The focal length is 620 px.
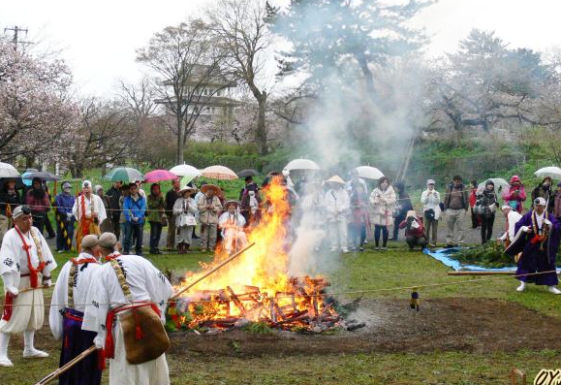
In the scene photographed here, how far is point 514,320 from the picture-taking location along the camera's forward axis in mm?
9047

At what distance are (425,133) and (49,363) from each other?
2610cm

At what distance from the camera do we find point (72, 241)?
53.3 feet

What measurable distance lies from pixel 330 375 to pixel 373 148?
2044 cm

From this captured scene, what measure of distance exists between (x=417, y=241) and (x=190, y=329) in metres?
8.90

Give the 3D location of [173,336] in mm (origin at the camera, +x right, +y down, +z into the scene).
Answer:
(-1418, 1920, 8232)

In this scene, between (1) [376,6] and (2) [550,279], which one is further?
(1) [376,6]

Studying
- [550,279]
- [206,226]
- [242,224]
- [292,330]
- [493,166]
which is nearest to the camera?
[292,330]

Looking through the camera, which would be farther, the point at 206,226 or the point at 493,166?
the point at 493,166

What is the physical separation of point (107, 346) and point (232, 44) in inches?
1269

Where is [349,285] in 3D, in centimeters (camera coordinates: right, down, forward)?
(127, 172, 1146)

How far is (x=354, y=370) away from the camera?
22.5 ft

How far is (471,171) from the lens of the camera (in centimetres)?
2984

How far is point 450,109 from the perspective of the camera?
31091 mm

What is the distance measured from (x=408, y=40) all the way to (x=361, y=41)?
2.17 metres

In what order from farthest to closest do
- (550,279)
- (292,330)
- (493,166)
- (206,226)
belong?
(493,166) → (206,226) → (550,279) → (292,330)

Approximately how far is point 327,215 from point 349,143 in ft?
27.2

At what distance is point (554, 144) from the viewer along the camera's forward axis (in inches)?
1051

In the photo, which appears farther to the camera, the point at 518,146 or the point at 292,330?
the point at 518,146

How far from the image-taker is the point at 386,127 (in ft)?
86.5

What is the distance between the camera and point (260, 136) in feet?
118

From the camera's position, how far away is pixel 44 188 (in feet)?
52.1

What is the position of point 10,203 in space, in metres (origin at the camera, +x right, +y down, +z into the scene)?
(-6.69, 0.26, 15.27)
